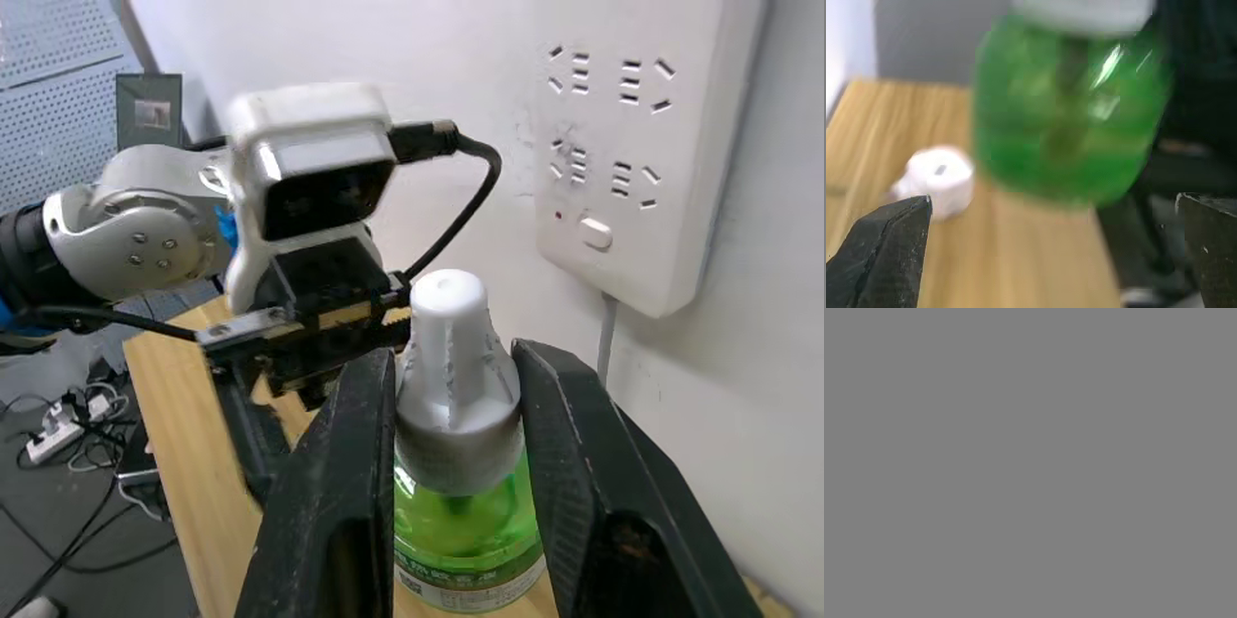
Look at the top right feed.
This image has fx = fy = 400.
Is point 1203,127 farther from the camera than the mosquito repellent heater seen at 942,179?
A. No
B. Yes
B
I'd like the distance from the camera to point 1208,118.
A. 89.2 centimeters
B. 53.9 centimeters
A
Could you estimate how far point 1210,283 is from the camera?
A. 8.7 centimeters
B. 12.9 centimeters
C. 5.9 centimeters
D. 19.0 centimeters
A
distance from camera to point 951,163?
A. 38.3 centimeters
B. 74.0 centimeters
A
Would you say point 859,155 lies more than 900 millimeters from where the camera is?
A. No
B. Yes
A
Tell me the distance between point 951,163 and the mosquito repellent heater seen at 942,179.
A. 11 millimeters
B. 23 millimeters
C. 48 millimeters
B
